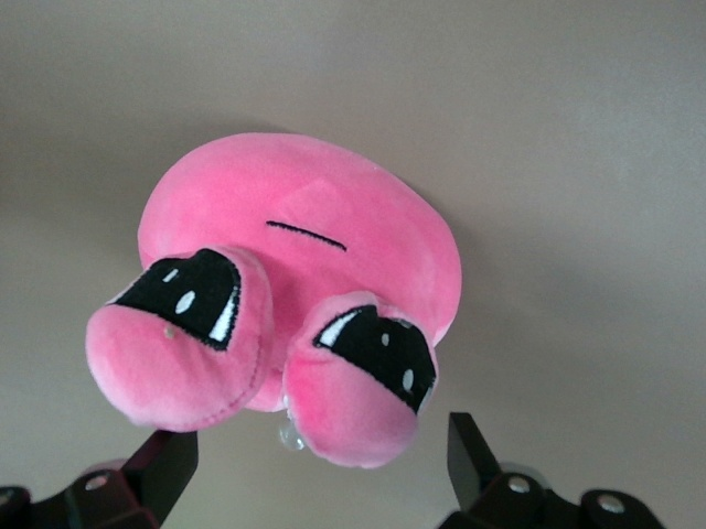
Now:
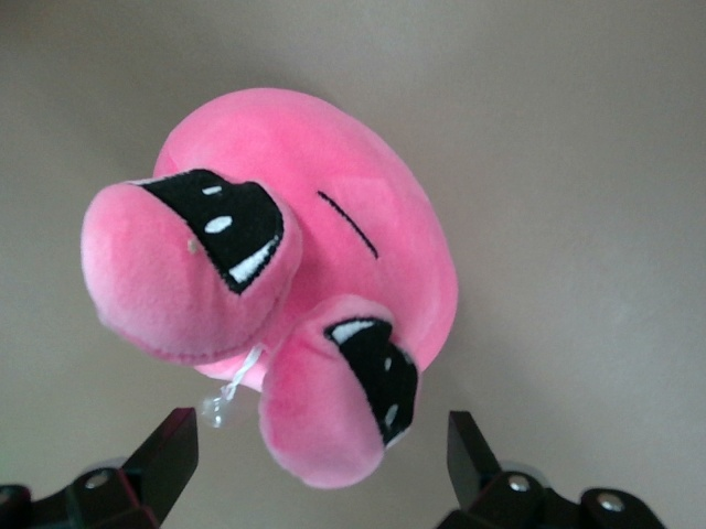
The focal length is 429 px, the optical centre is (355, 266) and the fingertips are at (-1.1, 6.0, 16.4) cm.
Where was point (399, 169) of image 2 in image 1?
[335, 157]
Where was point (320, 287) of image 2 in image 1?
[306, 300]
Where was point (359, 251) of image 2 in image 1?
[325, 253]
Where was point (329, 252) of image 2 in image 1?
[299, 268]
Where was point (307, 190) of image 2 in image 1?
[256, 226]
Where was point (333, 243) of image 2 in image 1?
[298, 258]
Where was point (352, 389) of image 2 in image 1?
[356, 378]
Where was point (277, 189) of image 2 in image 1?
[231, 239]
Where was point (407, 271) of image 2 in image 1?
[381, 245]
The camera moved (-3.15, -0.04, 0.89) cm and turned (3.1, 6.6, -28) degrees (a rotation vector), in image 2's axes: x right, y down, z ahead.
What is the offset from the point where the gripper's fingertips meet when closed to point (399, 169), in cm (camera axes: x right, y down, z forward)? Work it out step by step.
In image 1: (335, 157)
Lens distortion: small
Without the rotation = (335, 157) rotated by (-3.1, -6.6, 28) degrees = (335, 172)
Parallax in x = 335 - 399 = -64 px
Pixels from centre = 335 - 355 = -20 px
Depth = (focal length * move right - pixels from centre * move ahead) / parallax = (429 * (-3.15) - (-20) * 0.89) / (-64) = (-1351.35 - (-17.8)) / (-64) = -1333.55 / (-64) = 20.8 cm
Right of the camera = (x - centre x) * depth / focal length = (399 - 355) * 20.8 / 429 = 2.1 cm
Down from the camera = (y - centre y) * depth / focal length = (169 - 266) * 20.8 / 429 = -4.7 cm
Offset = (right, down, depth) - fingertips = (2.1, -4.7, 20.8) - (-1.1, 6.0, 16.4) = (3.2, -10.7, 4.4) cm
Between the fingers? no
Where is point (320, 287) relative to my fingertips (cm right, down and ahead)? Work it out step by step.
In image 1: (306, 300)
Lens distortion: small
Without the rotation = (306, 300) rotated by (-3.1, -6.6, 28) degrees = (240, 284)
Parallax in x = 240 - 320 = -80 px
Pixels from centre = 240 - 355 = -115 px
Depth = (focal length * move right - pixels from centre * move ahead) / parallax = (429 * (-3.15) - (-115) * 0.89) / (-80) = (-1351.35 - (-102.35)) / (-80) = -1249 / (-80) = 15.6 cm
Right of the camera = (x - centre x) * depth / focal length = (320 - 355) * 15.6 / 429 = -1.3 cm
Down from the camera = (y - centre y) * depth / focal length = (287 - 266) * 15.6 / 429 = 0.8 cm
Offset = (right, down, depth) - fingertips = (-1.3, 0.8, 15.6) - (-1.1, 6.0, 16.4) = (-0.2, -5.2, -0.8) cm
Between the fingers? no
